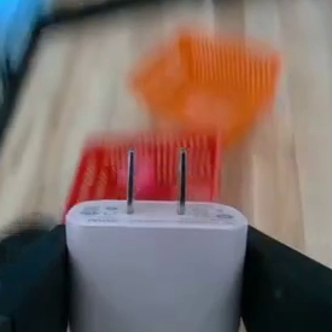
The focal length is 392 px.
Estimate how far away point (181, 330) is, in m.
0.088
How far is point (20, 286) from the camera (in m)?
0.069
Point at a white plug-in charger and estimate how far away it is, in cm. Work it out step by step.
Position in the image: (153, 286)
Edges: (69, 268), (243, 268)
Span in pixels = 243 − 69 = 174 px
Actual span ≈ 3.9 cm
Depth = focal length × actual span / span in pixels = 392 × 3.9 / 174 = 8.8 cm
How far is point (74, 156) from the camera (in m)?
0.523
